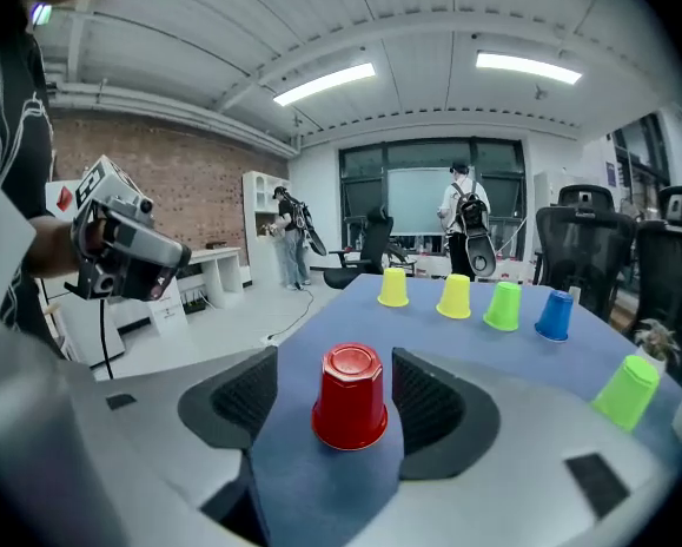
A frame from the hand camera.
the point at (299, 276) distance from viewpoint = 277 centimeters
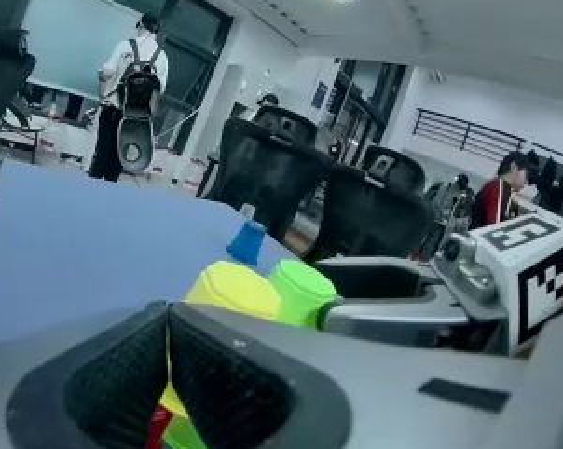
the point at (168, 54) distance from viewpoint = 302 centimeters
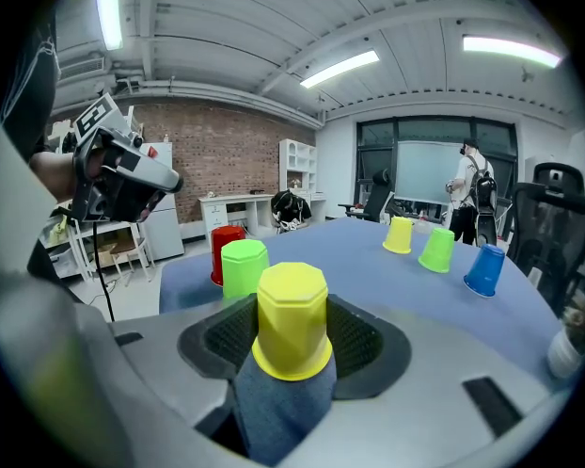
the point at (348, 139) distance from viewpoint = 286 centimeters
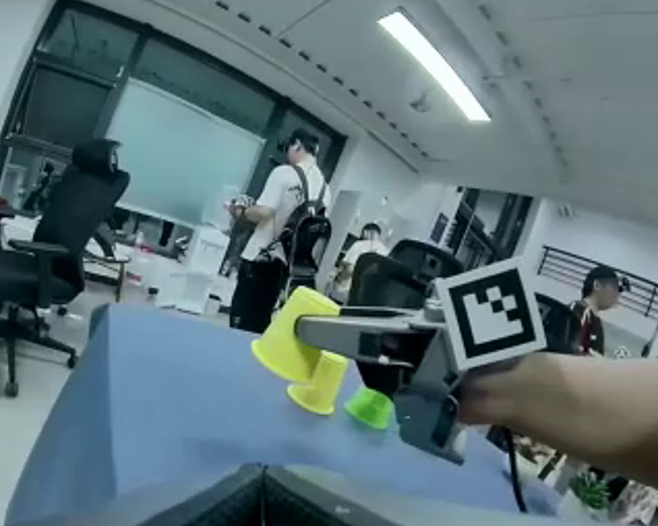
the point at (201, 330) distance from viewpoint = 51 centimeters
